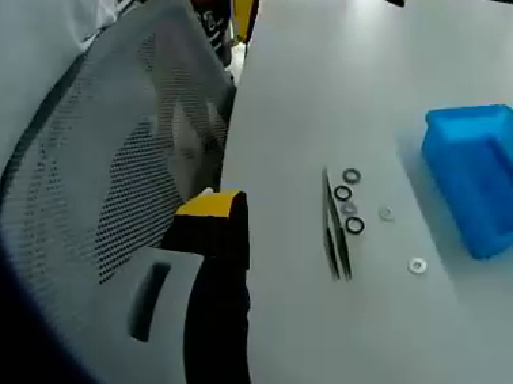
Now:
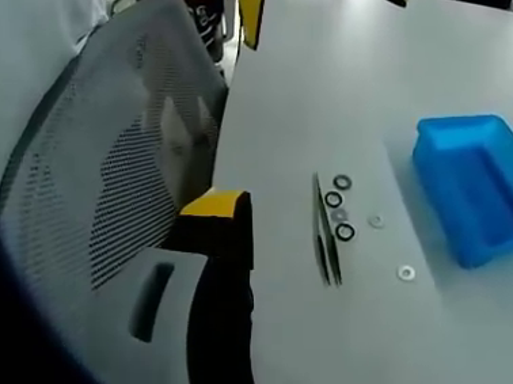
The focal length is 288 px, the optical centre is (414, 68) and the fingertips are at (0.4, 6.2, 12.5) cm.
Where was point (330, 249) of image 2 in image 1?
[340, 242]
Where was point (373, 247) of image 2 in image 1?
[384, 240]
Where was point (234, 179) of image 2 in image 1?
[243, 180]
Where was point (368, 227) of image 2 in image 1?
[378, 220]
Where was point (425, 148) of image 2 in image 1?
[434, 140]
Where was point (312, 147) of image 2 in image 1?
[320, 142]
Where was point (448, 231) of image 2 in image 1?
[459, 222]
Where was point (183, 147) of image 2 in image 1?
[194, 152]
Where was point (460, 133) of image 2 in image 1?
[470, 124]
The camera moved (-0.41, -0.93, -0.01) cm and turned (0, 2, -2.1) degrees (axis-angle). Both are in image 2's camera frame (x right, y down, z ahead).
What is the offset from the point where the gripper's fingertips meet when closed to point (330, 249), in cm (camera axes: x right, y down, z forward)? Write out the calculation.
In image 1: (340, 242)
Lens distortion: too large to triangulate
Depth ≈ 20.8 cm
Right of the camera ≈ -7.3 cm
Down from the camera ≈ 15.8 cm
From the fingertips = (right, down, depth) - fingertips = (-7.3, 15.8, 20.8) - (0.4, 6.2, 12.5) = (-7.7, 9.6, 8.3) cm
Is that point where the fingertips would close? no
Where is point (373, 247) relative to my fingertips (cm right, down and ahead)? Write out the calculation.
In image 1: (384, 240)
Lens distortion: too large to triangulate
Depth ≈ 22.2 cm
Right of the camera ≈ -3.7 cm
Down from the camera ≈ 16.2 cm
From the fingertips = (right, down, depth) - fingertips = (-3.7, 16.2, 22.2) - (0.4, 6.2, 12.5) = (-4.1, 10.0, 9.7) cm
Is that point where the fingertips would close? no
